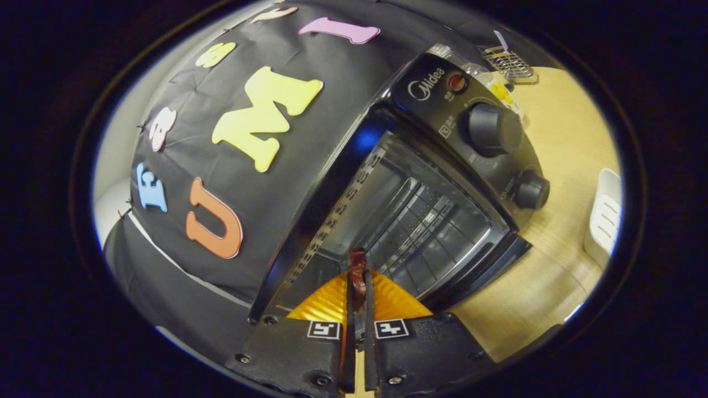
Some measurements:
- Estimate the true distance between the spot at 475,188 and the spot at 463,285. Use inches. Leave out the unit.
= 4.6
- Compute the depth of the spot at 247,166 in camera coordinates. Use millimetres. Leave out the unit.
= 460
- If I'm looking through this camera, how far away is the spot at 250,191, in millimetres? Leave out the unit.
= 480
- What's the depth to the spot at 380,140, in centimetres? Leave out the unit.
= 8.9
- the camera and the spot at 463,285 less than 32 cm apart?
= yes
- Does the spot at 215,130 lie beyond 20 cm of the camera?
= yes
